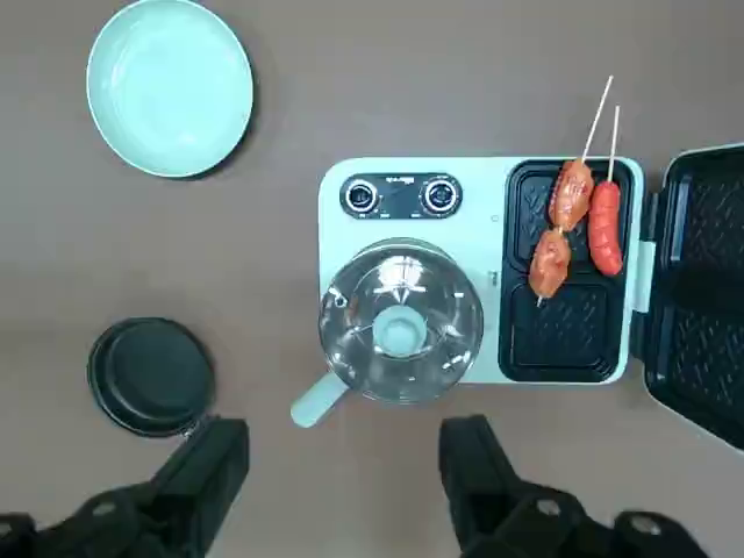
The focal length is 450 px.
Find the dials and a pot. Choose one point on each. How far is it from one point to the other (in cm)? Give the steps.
Dials: at (401, 195), depth: about 49.6 cm
Pot: at (401, 350), depth: about 39.8 cm
Difference across the image: about 15.6 cm
Depth difference = 49.6 - 39.8 = 9.8 cm
Distance = sqrt(difference across the image^2 + depth difference^2) = sqrt(15.6^2 + 9.8^2) = 18.4 cm
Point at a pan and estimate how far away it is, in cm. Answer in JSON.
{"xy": [152, 374], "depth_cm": 59.9}
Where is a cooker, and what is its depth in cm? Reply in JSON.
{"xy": [477, 249], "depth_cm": 50.2}
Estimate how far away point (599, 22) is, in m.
0.505
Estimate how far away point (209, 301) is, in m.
0.584
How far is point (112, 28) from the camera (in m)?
0.518
